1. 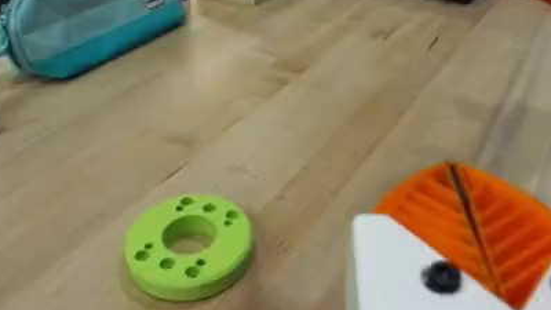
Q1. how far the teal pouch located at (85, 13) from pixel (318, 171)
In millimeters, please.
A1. About 343 millimeters.

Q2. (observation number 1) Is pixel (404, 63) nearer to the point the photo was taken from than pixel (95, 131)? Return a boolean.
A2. False

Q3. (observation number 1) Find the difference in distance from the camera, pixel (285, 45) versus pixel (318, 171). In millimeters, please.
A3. About 209 millimeters.

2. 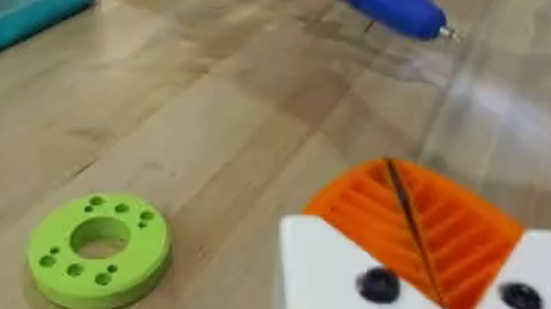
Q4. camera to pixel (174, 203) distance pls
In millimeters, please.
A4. About 414 millimeters.

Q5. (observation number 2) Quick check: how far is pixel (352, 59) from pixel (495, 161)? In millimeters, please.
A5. About 201 millimeters.

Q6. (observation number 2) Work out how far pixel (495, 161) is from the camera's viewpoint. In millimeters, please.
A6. About 484 millimeters.

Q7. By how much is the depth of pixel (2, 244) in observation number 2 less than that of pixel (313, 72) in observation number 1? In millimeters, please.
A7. 229 millimeters.

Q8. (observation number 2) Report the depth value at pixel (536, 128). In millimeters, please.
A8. About 533 millimeters.

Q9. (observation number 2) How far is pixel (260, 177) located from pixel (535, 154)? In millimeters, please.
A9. About 247 millimeters.

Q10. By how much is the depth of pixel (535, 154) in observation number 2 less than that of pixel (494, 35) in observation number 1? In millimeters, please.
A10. 188 millimeters.

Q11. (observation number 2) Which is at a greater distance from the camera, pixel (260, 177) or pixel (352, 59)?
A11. Pixel (352, 59).

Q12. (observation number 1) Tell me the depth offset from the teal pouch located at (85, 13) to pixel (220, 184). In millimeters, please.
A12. About -159 millimeters.

